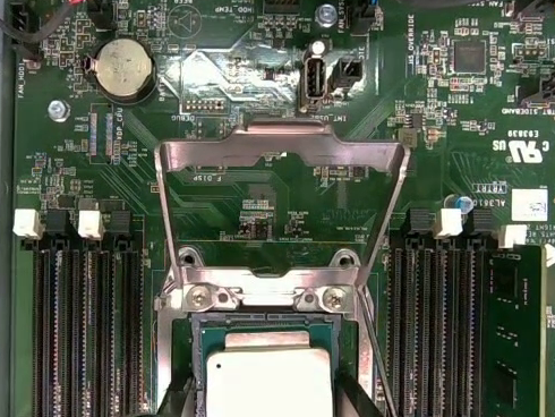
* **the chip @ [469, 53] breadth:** 1.1 cm.
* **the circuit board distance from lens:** 16.0 cm.
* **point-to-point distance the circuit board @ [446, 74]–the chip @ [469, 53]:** 1.1 cm.
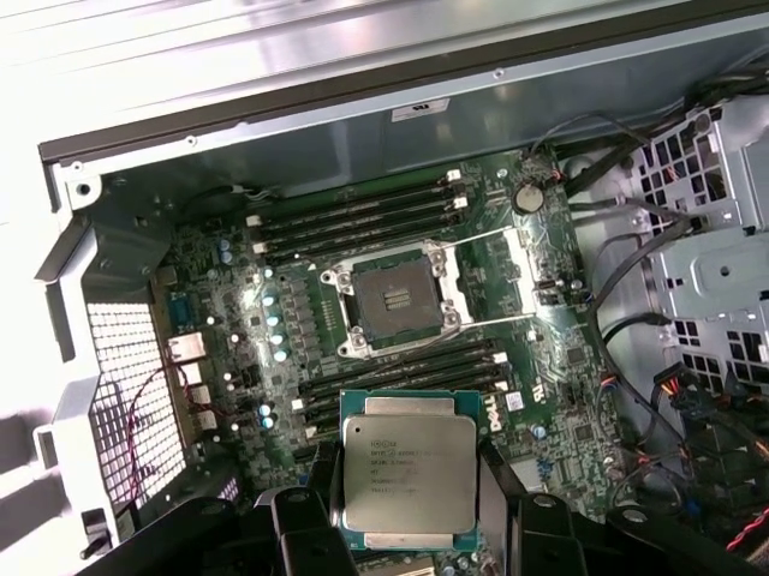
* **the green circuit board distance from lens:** 35.2 cm.
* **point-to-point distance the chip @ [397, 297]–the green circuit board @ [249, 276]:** 11.0 cm.
